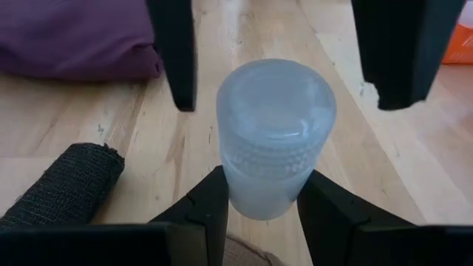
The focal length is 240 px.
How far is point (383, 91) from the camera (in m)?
0.068
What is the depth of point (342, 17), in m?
0.449
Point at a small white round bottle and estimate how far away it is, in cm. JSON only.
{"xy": [275, 133], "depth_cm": 6.2}
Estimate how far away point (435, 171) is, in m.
0.213
